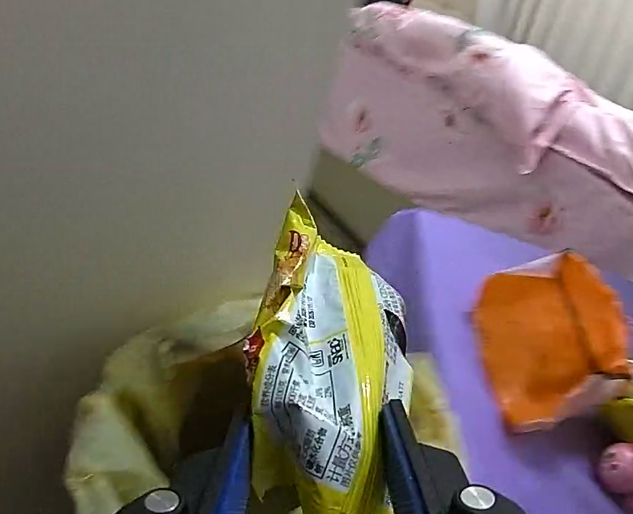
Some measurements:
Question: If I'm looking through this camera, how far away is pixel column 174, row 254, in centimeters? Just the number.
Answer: 24.8

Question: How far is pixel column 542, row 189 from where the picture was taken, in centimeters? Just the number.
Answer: 80.0

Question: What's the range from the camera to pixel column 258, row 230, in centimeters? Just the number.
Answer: 27.7

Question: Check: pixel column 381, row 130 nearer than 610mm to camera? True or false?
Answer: false

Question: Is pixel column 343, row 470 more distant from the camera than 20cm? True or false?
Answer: false

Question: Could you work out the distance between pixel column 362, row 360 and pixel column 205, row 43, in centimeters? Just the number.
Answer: 15.4

